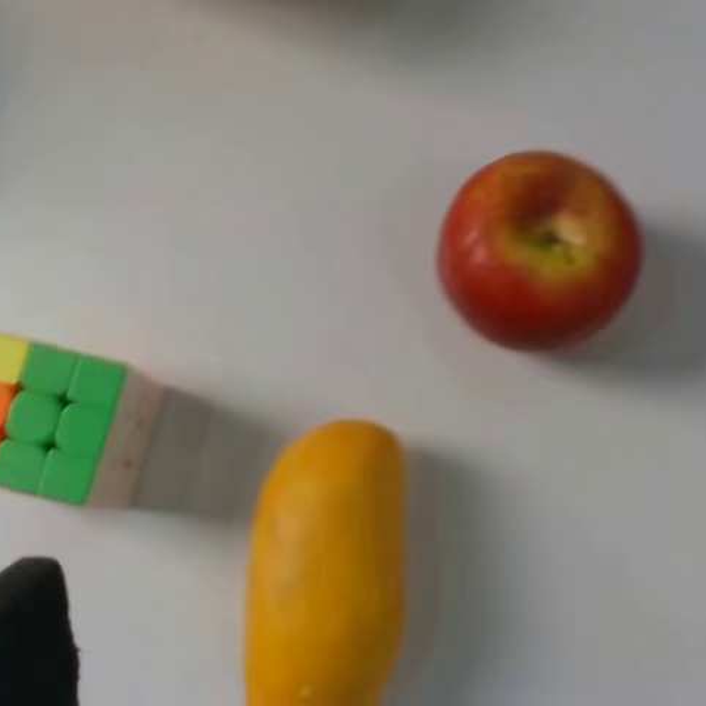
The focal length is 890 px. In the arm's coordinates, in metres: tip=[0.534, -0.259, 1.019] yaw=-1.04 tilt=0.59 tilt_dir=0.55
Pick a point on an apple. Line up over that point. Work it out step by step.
Apple: pixel (539, 241)
Spot straight below the gripper: (383, 549)
Error right in the image: about 0.063 m
Error up in the image: about 0.121 m
Image right, in the arm's axes = (cos(yaw), sin(yaw)) = (cos(-1.04), sin(-1.04)) = (0.506, -0.862)
Image up, in the arm's axes = (-sin(yaw), cos(yaw)) = (0.862, 0.506)
Move = error right * image right + error up * image up = 0.063 * (0.506, -0.862) + 0.121 * (0.862, 0.506) = (0.136, 0.007) m
Goal = tip + move = (0.534, -0.259) + (0.136, 0.007) = (0.670, -0.252) m
Length of the move = sqrt(0.136^2 + 0.007^2) = 0.136 m
Lined up to begin with (within 0.02 m)? 0.136 >= 0.02, so no
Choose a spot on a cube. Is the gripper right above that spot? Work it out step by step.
Cube: pixel (55, 422)
Spot straight below the gripper: (383, 549)
Error right in the image: about -0.126 m
Error up in the image: about 0.048 m
Image right, in the arm's axes = (cos(yaw), sin(yaw)) = (cos(-1.04), sin(-1.04)) = (0.506, -0.862)
Image up, in the arm's axes = (-sin(yaw), cos(yaw)) = (0.862, 0.506)
Move = error right * image right + error up * image up = -0.126 * (0.506, -0.862) + 0.048 * (0.862, 0.506) = (-0.022, 0.133) m
Goal = tip + move = (0.534, -0.259) + (-0.022, 0.133) = (0.512, -0.126) m
Length of the move = sqrt((-0.022)^2 + 0.133^2) = 0.135 m
Lined up (within 0.02 m)? 0.135 >= 0.02, so no
